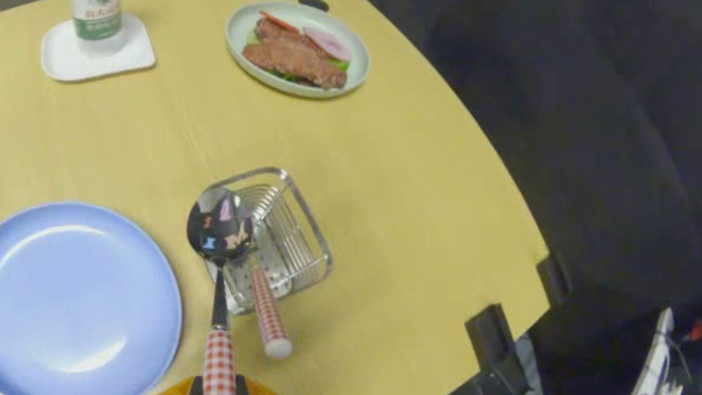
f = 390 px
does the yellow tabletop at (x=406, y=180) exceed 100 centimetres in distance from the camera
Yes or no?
no
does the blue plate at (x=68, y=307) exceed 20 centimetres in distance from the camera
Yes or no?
yes
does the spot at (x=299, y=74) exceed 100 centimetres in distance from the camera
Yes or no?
no
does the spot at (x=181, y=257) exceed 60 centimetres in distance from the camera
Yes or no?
no
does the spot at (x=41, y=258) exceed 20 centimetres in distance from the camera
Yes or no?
yes
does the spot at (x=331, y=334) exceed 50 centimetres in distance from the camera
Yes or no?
no
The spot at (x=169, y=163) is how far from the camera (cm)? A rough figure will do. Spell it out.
thirty-eight centimetres
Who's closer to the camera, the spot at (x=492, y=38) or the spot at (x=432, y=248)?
the spot at (x=432, y=248)
